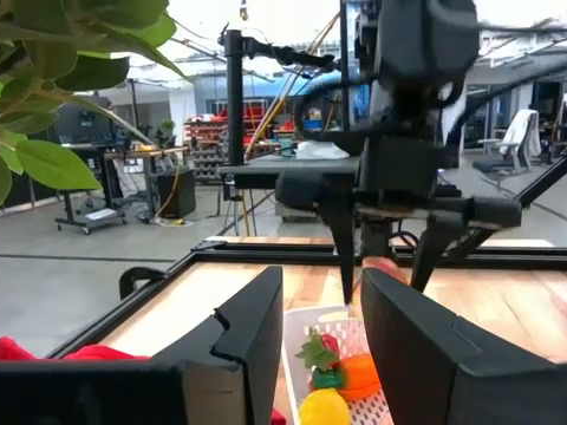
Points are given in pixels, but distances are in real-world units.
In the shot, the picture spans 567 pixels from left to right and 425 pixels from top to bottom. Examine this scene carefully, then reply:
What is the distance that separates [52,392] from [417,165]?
0.252 m

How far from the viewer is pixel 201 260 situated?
90.0 cm

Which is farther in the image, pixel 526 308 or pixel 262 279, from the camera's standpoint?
pixel 526 308

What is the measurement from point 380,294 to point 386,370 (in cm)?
1.7

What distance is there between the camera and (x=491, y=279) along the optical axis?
724mm

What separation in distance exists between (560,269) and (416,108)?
69.4cm

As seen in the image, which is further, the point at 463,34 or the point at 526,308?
the point at 526,308

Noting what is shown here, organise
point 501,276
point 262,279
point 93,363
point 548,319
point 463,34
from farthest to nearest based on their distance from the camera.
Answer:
1. point 501,276
2. point 548,319
3. point 463,34
4. point 262,279
5. point 93,363

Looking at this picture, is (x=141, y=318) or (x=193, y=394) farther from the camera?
(x=141, y=318)

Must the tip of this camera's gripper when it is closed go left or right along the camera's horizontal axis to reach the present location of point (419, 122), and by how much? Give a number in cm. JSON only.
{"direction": "right", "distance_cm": 7.9}

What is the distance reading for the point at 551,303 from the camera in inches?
24.31

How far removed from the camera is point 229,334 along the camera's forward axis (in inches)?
2.61

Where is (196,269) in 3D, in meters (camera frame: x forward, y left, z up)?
(0.845, 0.191, -0.126)

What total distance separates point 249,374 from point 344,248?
0.259m

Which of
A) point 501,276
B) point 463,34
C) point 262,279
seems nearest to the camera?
point 262,279

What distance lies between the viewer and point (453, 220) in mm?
273

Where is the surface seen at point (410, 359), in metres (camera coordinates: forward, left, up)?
(0.073, -0.024, -0.028)

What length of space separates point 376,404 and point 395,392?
1.107 ft

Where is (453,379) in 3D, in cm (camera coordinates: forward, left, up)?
(5.8, -2.6, -2.6)

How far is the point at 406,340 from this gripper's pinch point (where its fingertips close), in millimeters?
38

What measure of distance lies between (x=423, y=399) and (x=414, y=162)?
209mm

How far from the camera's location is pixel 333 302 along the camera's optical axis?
0.633 meters

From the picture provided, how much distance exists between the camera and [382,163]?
10.16 inches

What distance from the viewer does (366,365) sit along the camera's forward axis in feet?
1.310

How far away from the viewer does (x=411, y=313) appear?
2.94 inches

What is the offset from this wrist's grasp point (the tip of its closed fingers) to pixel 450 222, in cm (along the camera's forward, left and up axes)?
(16.4, -10.9, 1.3)

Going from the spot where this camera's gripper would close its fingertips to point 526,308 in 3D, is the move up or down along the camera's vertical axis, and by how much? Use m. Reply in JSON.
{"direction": "down", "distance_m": 0.135}
